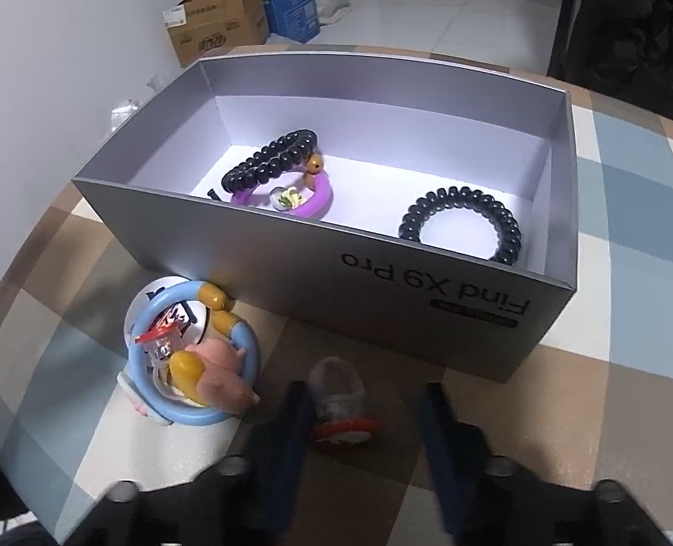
- Give a pixel on any box, and its distance along the optical axis in mm.
- column 333, row 268, 102 mm
- How far back from the lens is point column 183, row 173 in mm?
- Roughly 191 mm.
- How far does the camera sit from point column 195, row 12 in mm?
- Roughly 839 mm.
